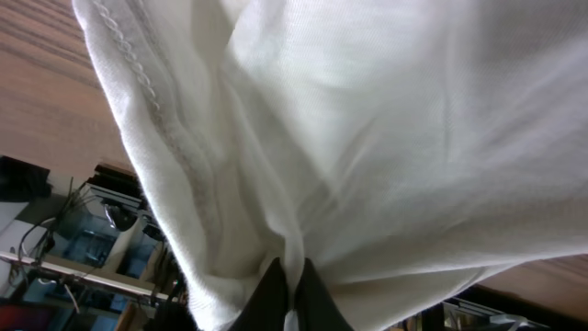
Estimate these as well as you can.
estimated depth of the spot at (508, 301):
35.3 centimetres
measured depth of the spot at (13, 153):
29.5 centimetres
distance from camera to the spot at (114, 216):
29.7 centimetres
